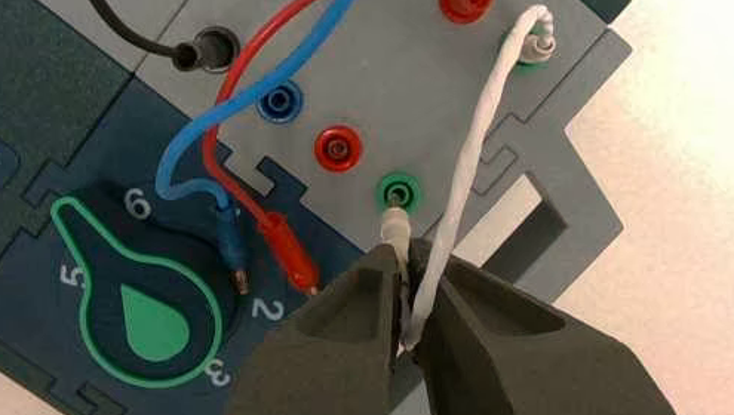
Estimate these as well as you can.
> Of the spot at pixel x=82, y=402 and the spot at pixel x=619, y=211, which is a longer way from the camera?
the spot at pixel x=619, y=211
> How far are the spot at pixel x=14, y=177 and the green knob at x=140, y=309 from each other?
5.9 cm
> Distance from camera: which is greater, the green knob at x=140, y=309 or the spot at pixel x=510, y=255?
the spot at pixel x=510, y=255
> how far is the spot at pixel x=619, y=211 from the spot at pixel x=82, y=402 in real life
23.0 cm
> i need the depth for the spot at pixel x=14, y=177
19.3 cm
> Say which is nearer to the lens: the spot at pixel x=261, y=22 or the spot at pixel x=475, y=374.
the spot at pixel x=475, y=374
